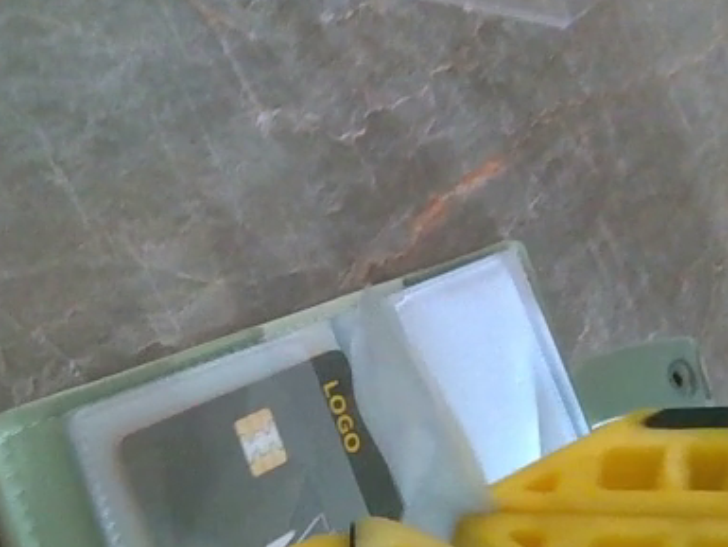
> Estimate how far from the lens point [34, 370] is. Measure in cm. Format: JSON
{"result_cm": 12.1}
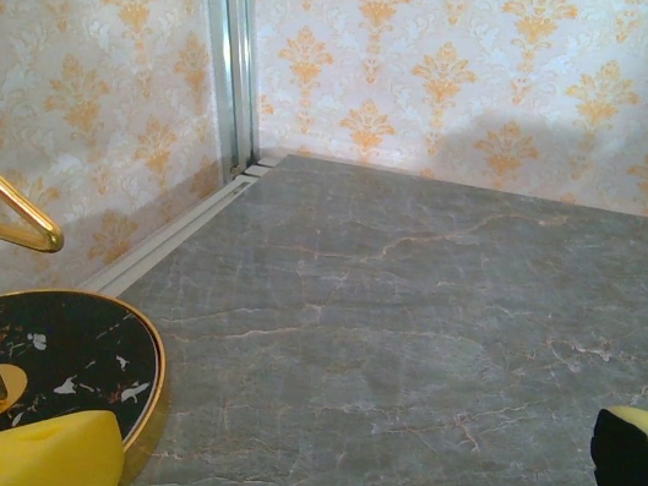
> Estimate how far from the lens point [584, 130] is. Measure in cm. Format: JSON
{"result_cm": 43.5}
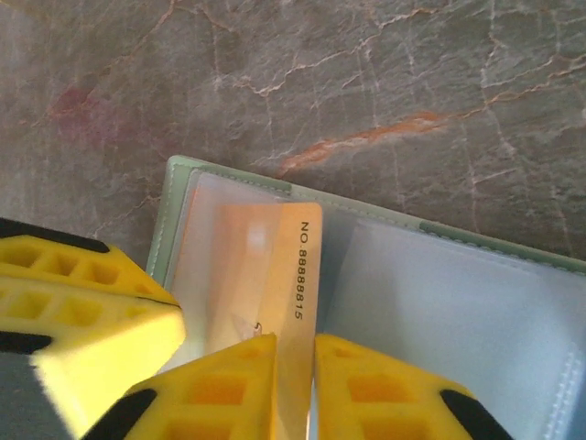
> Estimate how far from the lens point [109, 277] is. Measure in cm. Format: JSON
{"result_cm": 11.7}
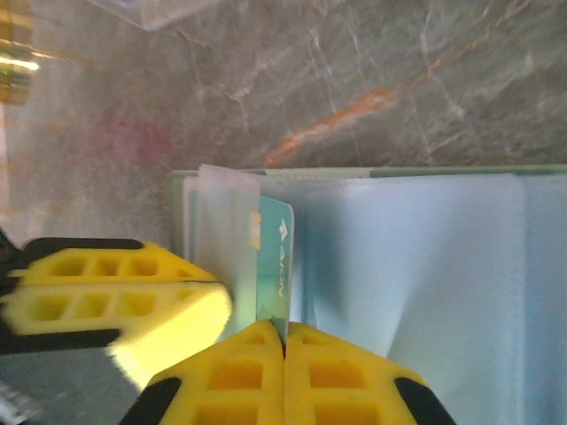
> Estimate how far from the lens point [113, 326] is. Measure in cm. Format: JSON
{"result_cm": 9.6}
